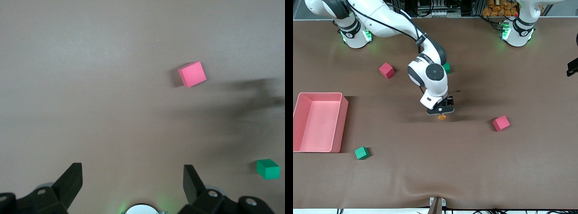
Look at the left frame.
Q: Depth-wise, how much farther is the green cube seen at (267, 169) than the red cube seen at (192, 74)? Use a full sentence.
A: How much farther the green cube seen at (267, 169) is than the red cube seen at (192, 74) from the camera: 85 millimetres.
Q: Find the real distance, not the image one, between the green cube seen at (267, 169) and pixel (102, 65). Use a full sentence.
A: The distance of the green cube seen at (267, 169) from pixel (102, 65) is about 676 millimetres.
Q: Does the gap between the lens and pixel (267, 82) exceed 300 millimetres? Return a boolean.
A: True
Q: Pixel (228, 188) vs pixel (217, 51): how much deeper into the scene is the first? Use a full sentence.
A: The additional distance from the camera to pixel (228, 188), beyond pixel (217, 51), is 126 millimetres.
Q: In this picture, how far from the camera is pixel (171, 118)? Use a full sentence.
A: Along the camera's viewing axis, pixel (171, 118) is 614 millimetres out.
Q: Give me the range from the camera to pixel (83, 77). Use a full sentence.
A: Pixel (83, 77) sits 582 millimetres from the camera.
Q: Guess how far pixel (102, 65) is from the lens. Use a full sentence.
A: In camera coordinates, pixel (102, 65) has a depth of 571 millimetres.
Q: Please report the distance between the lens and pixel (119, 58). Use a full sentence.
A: In this image, the depth of pixel (119, 58) is roughly 565 millimetres.
